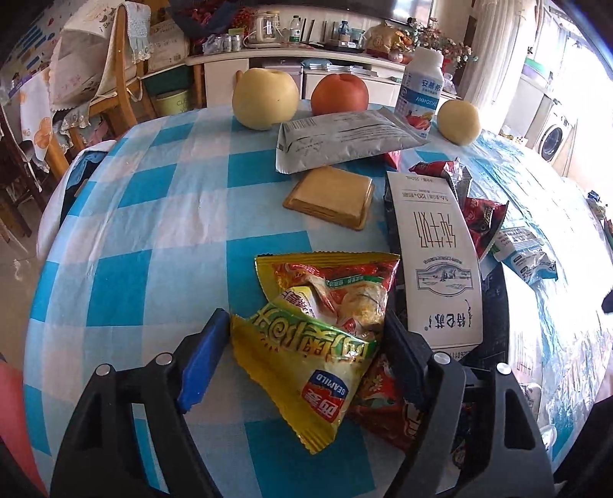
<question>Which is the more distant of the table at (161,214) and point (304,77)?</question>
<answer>point (304,77)</answer>
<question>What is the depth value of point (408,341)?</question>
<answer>82 mm</answer>
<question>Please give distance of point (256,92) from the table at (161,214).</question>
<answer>156 mm</answer>
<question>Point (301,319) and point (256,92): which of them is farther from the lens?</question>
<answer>point (256,92)</answer>
